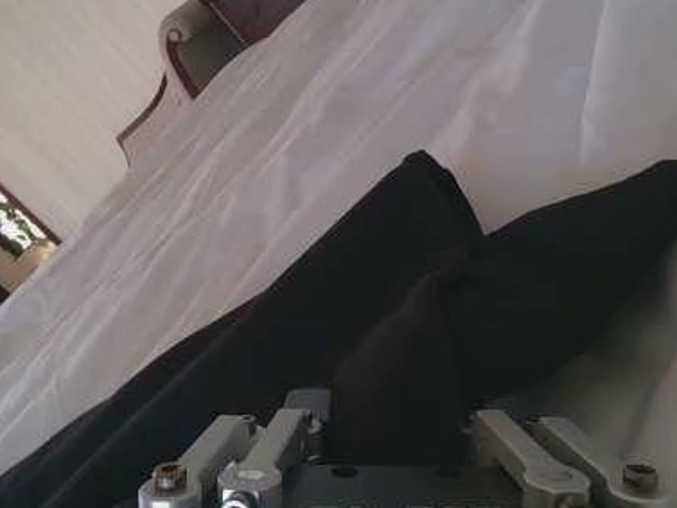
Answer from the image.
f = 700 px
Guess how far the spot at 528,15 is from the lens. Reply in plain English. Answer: Measured from the camera, the spot at 528,15 is 40.8 cm away.
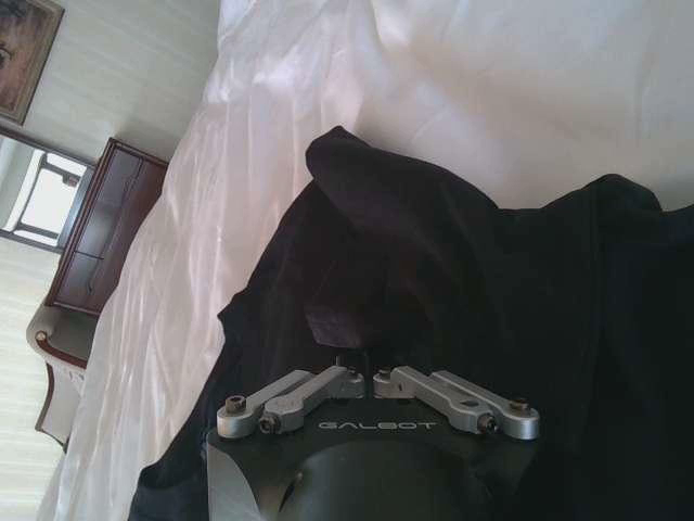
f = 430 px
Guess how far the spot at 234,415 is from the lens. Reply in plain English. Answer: Measured from the camera, the spot at 234,415 is 12.2 cm away.
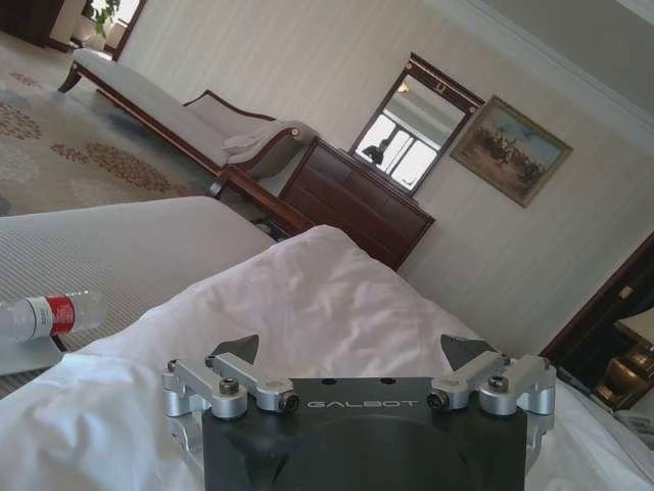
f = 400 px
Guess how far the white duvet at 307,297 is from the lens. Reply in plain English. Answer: Measured from the camera, the white duvet at 307,297 is 91.5 cm away.
